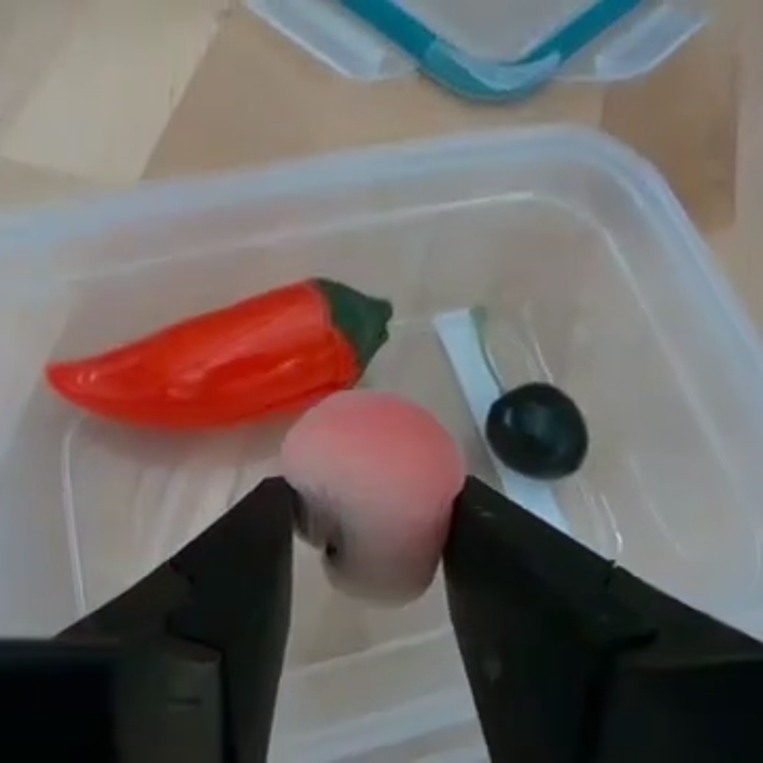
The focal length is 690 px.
The end effector points straight at the pink peach near (x=371, y=492) after shifting 0.1 cm left and 0.8 cm up.
The side-to-side move that centers the gripper on the red pepper near (x=208, y=363) is 3.4 cm left.
Measured along the approach axis, the fingertips are short of the red pepper near (x=208, y=363) by 5.8 cm.
The separation between the fingertips and the small dark berry near (x=535, y=431) measures 7.1 cm.
In the tool frame, the up-or-down offset from the tool line to the red pepper near (x=208, y=363) is 0.5 cm up.
The pink peach near (x=371, y=492) sits 9.8 cm from the camera.
